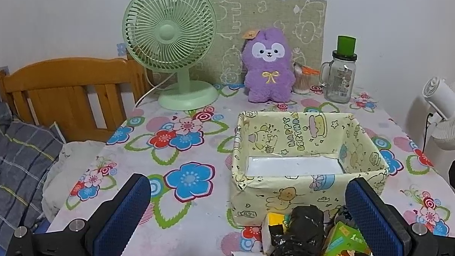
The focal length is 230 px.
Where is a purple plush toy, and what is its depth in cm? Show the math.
Position in the image: (267, 67)
Endpoints: (244, 68), (293, 63)
Span in the image = sqrt((293 - 244)**2 + (68 - 63)**2) = 49 px
True span ~ 13.7 cm
Depth = focal length * true span / span in the image = 230 * 13.7 / 49 = 64.3 cm
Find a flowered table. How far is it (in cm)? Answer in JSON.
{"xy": [184, 223], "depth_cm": 29.0}
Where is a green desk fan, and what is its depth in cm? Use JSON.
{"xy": [172, 41], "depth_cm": 46.9}
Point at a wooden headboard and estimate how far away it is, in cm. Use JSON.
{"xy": [69, 93], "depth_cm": 72.1}
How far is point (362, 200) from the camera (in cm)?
9.0
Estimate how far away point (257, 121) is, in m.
0.377
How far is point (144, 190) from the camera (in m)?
0.100
